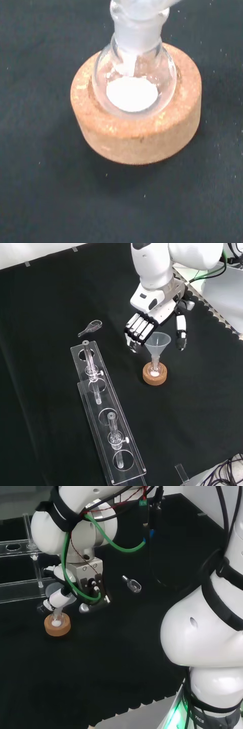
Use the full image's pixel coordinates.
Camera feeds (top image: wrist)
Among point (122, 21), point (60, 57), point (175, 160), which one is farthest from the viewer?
point (60, 57)

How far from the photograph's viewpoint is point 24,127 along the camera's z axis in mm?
253

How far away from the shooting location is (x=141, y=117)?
0.208 meters

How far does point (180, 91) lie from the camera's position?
0.705 feet

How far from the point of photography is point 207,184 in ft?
0.692

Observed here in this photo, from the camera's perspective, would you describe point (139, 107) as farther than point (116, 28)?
Yes

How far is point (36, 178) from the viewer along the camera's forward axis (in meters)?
0.227

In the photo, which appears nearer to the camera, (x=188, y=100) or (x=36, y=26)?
(x=188, y=100)

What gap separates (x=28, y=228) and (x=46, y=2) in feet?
0.695

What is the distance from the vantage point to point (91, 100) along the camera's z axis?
21.9cm

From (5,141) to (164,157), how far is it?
0.348 feet

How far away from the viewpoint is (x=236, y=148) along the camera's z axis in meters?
0.222

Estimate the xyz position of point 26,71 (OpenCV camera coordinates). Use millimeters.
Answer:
(-72, -38, 286)

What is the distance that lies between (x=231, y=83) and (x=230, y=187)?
0.079m

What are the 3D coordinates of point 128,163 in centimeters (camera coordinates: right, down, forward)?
(0.5, 2.5, 22.4)

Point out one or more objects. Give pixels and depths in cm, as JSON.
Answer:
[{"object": "round-bottom flask", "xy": [134, 80], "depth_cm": 21.0}]

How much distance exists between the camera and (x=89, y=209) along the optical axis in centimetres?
21.0

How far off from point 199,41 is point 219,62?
0.026m
